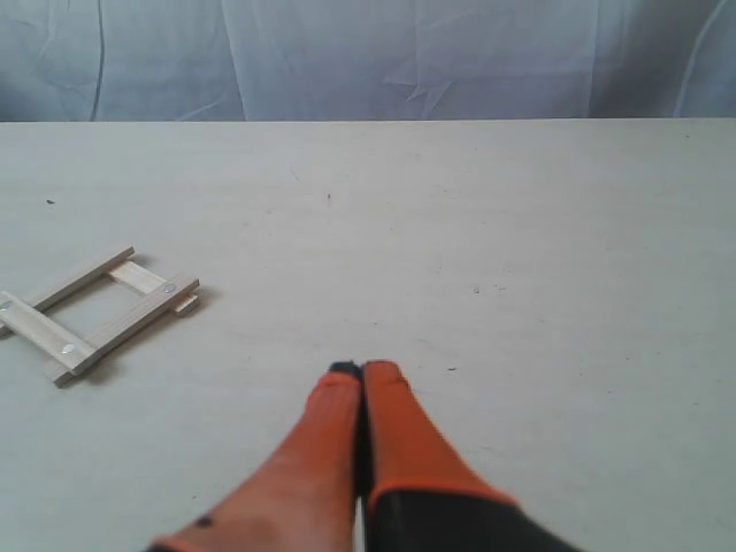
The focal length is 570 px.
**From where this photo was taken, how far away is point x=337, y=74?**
756 mm

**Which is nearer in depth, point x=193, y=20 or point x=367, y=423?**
point x=367, y=423

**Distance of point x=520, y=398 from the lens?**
333 mm

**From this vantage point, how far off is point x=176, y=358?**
368 mm

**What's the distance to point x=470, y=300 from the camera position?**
403 mm

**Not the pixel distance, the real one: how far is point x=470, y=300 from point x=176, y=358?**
203 mm

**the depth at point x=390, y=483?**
74 mm

